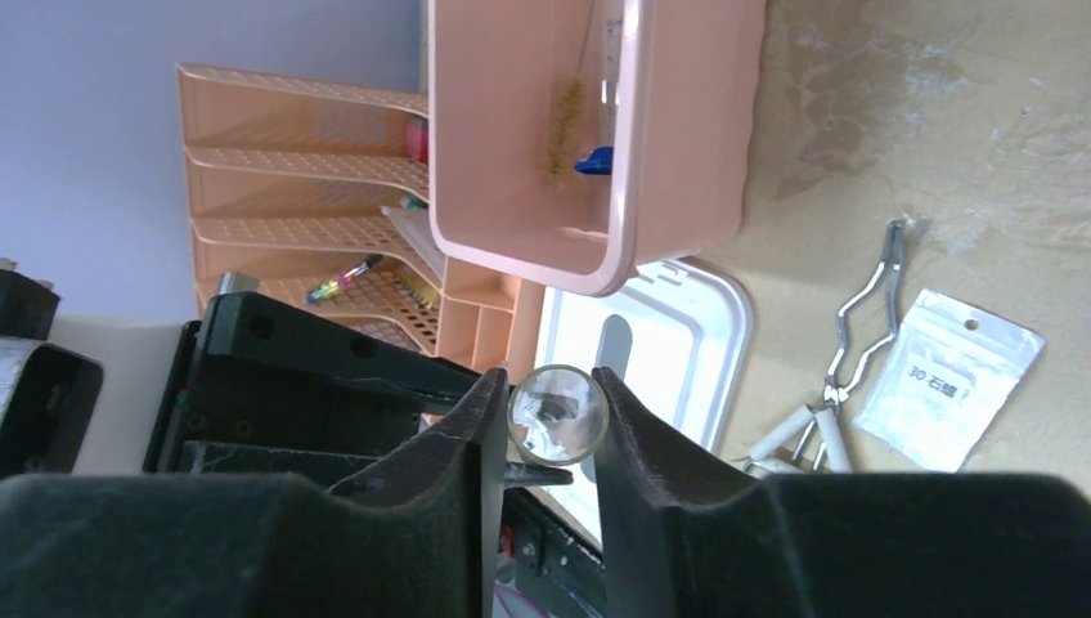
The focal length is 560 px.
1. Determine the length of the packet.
3.6 in
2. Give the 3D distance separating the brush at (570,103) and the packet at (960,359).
12.9 in
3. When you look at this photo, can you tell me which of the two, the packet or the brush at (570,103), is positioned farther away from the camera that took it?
the brush
